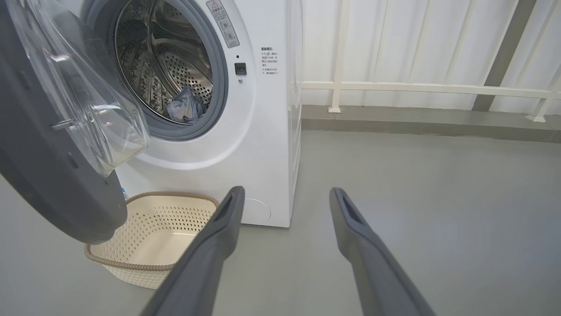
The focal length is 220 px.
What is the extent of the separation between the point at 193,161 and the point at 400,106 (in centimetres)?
115.0

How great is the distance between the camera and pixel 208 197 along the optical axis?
559 mm

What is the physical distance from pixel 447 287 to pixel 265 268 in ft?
1.323

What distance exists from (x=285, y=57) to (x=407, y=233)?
1.802 ft

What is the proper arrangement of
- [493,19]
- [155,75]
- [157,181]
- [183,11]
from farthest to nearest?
1. [493,19]
2. [155,75]
3. [157,181]
4. [183,11]

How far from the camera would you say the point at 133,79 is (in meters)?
0.571

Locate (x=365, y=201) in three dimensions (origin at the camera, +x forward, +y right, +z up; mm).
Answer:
(693, 276, -144)

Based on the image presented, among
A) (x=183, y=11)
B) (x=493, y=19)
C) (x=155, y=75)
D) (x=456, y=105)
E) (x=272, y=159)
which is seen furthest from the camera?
(x=456, y=105)

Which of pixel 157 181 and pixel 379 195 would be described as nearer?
pixel 157 181

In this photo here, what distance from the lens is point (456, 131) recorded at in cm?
103.2

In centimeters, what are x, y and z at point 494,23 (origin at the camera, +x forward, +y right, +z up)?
(90.3, 96.2, 60.0)

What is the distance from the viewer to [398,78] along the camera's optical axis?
1.082m

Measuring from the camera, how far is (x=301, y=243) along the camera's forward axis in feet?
1.865

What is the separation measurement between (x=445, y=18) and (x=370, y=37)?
12.95 inches

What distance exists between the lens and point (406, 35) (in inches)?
38.58

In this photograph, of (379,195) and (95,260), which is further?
(379,195)

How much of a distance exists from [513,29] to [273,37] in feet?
4.065

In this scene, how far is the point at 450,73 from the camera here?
1.016 metres

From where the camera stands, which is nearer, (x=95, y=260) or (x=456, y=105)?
(x=95, y=260)

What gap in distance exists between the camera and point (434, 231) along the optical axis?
0.580 meters

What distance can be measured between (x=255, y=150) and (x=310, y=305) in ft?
1.133

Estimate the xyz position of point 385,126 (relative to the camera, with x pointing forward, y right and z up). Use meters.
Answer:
(1.076, 0.531, 0.151)

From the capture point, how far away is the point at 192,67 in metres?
0.675
